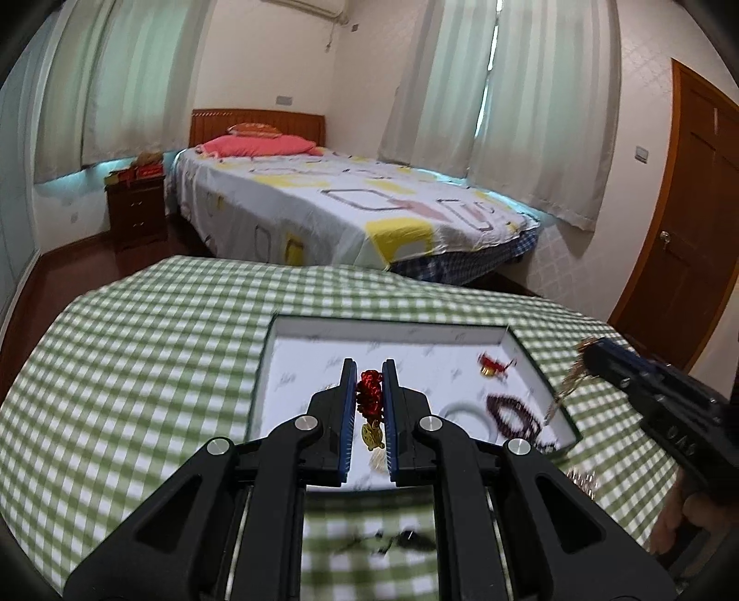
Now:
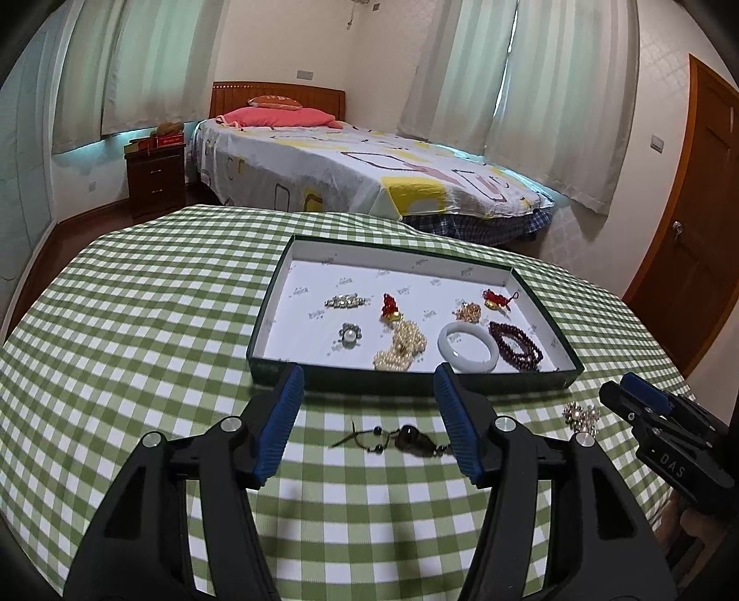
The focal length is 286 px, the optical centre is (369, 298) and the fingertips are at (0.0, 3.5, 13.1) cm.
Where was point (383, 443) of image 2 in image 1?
[386, 546]
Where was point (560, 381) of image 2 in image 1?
[559, 451]
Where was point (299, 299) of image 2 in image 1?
[286, 389]
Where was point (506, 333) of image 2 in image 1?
[504, 405]
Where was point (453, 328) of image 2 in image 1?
[450, 409]
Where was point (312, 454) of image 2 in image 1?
[319, 561]
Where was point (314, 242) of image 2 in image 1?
[298, 320]
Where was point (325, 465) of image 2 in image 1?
[332, 570]
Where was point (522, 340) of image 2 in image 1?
[520, 411]
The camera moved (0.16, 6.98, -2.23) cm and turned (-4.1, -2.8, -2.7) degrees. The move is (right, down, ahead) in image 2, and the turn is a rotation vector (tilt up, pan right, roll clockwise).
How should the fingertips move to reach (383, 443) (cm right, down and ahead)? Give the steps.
In image 1: (386, 546)
Lens distortion: too large to triangulate
Estimated depth ≈ 19.0 cm
Right of the camera ≈ 1.0 cm
Down from the camera ≈ 10.6 cm
From the fingertips = (right, down, depth) − fingertips = (1.0, 10.6, 19.0) − (0.0, 3.5, 13.1) = (1.0, 7.1, 5.9) cm
Would the fingertips close on that exact spot? no
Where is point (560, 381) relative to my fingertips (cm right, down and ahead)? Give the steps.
In image 1: (559, 451)
Lens distortion: too large to triangulate
Estimated depth ≈ 24.1 cm
Right of the camera ≈ 19.9 cm
Down from the camera ≈ 8.7 cm
From the fingertips = (right, down, depth) − fingertips = (19.9, 8.7, 24.1) − (0.0, 3.5, 13.1) = (19.9, 5.2, 11.0) cm
Would the fingertips close on that exact spot? no
